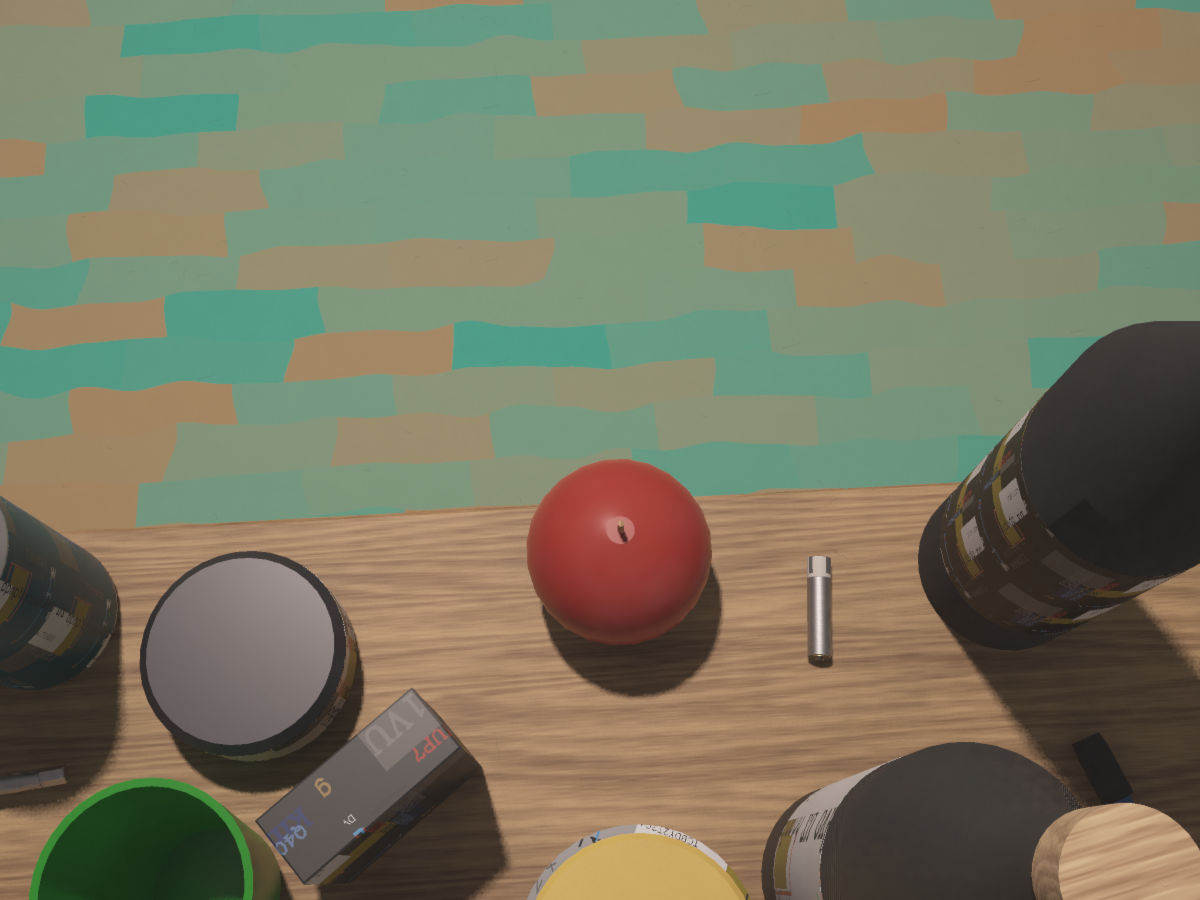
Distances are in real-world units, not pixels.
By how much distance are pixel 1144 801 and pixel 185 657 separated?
0.406 metres

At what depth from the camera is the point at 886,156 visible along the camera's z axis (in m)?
1.452

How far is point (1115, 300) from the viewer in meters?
1.400

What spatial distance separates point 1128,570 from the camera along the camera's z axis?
1.413 ft

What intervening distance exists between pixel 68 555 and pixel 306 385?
33.38 inches

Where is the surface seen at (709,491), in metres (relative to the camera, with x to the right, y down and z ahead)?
(0.111, 0.042, 1.334)

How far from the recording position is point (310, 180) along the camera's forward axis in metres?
1.441

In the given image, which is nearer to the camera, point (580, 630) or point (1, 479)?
point (580, 630)

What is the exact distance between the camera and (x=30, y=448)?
1.345 metres

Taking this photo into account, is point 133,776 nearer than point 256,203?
Yes

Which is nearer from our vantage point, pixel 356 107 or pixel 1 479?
pixel 1 479

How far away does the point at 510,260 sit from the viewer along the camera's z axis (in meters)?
1.412

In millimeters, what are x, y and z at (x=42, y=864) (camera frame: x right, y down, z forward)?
(-194, 144, 459)

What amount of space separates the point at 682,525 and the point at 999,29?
1.179m

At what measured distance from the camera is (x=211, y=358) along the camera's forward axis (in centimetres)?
137.6

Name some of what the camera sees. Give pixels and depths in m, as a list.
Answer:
- battery [819,608]: 0.573 m
- can [248,657]: 0.541 m

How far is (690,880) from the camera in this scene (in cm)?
42.1

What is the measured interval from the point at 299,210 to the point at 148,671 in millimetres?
967
